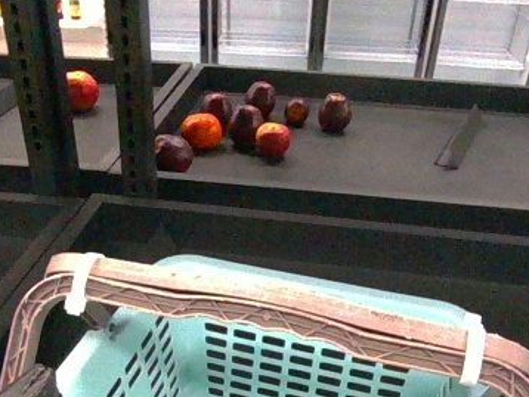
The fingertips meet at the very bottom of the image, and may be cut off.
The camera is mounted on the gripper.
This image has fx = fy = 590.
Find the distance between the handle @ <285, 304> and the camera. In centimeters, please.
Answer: 29.5
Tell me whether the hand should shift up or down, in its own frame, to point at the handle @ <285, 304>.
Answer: down
